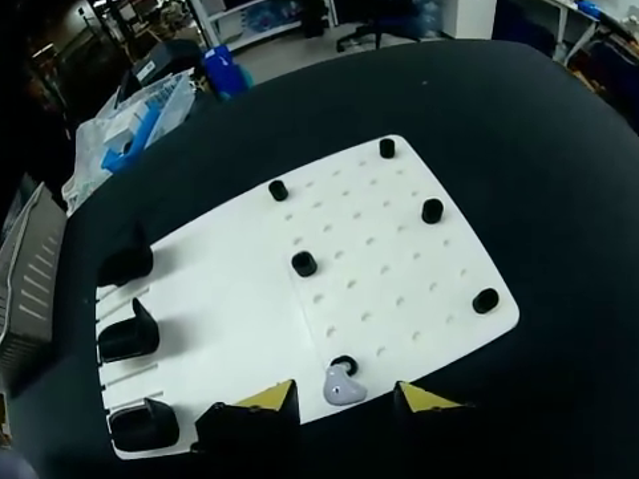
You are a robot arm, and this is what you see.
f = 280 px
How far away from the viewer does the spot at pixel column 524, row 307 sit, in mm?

Estimated at 127 mm.

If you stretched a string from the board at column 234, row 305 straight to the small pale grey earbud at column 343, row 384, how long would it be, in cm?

Roughly 8.8 cm in a straight line.

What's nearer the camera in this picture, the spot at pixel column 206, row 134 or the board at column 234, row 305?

The board at column 234, row 305 is nearer the lens.

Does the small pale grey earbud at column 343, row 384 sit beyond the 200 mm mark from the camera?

nope

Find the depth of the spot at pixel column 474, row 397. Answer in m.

The depth is 0.112 m.

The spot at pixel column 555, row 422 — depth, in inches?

Around 3.5 in.

